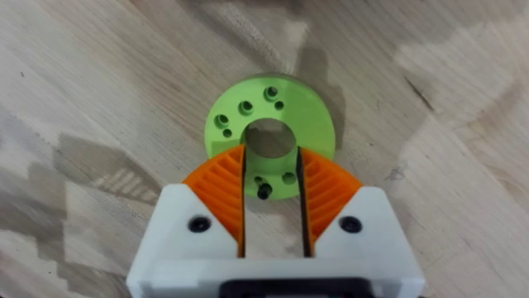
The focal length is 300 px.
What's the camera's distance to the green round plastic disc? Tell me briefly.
Maybe 163mm.

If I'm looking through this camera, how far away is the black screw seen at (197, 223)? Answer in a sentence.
The black screw seen at (197, 223) sits about 113mm away.

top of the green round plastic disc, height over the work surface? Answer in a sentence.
It reaches 44mm.

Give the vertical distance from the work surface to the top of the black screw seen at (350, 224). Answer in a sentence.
It reaches 116mm.

